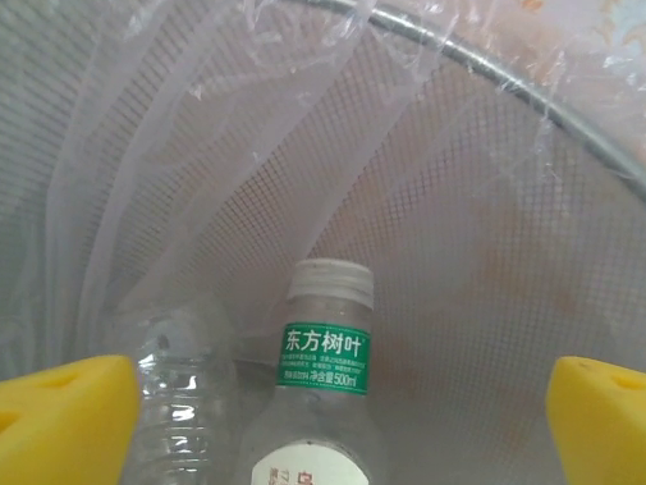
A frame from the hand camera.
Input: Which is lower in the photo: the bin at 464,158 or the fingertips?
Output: the fingertips
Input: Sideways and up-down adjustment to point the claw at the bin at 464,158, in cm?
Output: right 4.4, up 0.4
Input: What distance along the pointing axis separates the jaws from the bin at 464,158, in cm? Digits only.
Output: 9.9
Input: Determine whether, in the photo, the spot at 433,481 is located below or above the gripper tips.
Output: below
